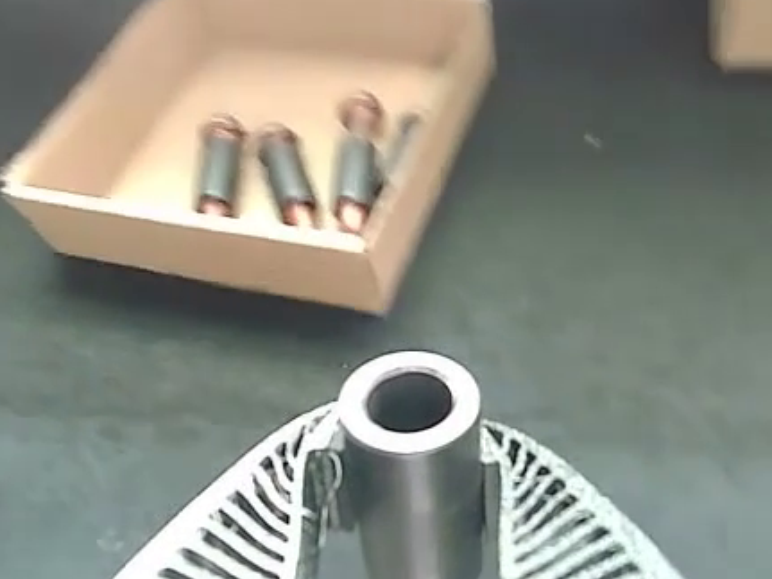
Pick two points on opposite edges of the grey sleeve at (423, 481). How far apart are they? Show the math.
Actual span ~ 2.1 cm
Edge pixels: (341, 481), (484, 481)
Span in the image = 484 - 341 = 143 px
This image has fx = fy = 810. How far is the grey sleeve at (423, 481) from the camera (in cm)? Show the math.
Distance = focal length * actual span / span in the image = 810 * 2.1 / 143 = 11.9 cm
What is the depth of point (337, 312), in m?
0.328
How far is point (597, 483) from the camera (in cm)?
27.1
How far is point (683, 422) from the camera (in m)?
0.278
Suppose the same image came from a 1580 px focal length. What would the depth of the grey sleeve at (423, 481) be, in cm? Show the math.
Distance = focal length * actual span / span in the image = 1580 * 2.1 / 143 = 23.2 cm
